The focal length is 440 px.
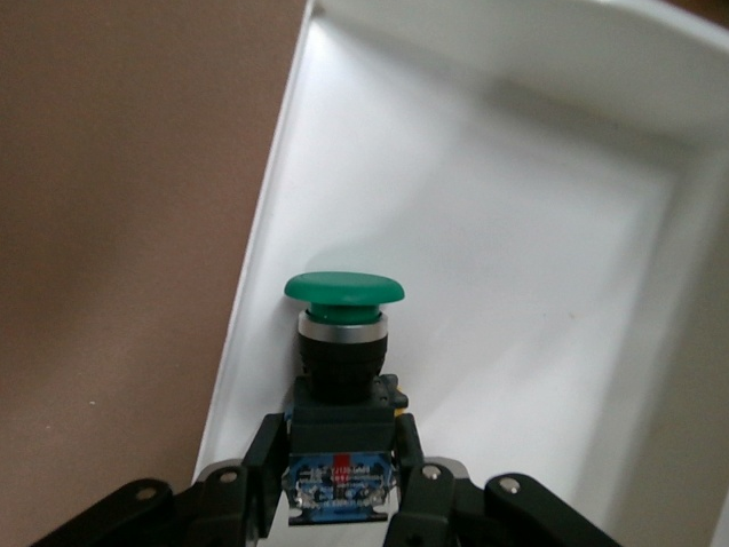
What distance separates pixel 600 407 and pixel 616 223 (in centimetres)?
10.2

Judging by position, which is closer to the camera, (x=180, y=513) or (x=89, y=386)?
(x=180, y=513)

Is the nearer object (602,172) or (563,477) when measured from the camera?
(602,172)

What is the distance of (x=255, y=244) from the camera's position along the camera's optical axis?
22.6cm

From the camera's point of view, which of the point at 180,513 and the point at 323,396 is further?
the point at 323,396

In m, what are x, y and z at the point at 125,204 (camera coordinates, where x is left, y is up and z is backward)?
(0.123, 0.036, -0.227)

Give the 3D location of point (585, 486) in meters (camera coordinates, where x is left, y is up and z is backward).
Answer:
(-0.124, -0.120, -0.246)

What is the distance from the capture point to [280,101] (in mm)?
233

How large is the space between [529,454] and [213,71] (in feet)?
0.862

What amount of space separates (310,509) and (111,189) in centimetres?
18.3

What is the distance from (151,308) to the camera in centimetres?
23.6

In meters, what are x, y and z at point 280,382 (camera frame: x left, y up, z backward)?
(0.044, -0.058, -0.236)

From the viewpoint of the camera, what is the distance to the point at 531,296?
230mm

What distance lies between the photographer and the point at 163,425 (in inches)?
9.59

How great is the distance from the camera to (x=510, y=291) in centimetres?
22.9

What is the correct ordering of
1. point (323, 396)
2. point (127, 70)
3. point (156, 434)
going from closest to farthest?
1. point (323, 396)
2. point (127, 70)
3. point (156, 434)

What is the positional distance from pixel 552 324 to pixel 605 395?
5.4cm

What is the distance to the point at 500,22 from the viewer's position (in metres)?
0.187

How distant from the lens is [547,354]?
0.234m

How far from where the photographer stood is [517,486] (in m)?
0.106

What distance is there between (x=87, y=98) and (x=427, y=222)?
179mm

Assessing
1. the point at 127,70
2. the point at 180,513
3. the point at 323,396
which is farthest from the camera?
the point at 127,70

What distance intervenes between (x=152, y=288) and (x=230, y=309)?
0.042m
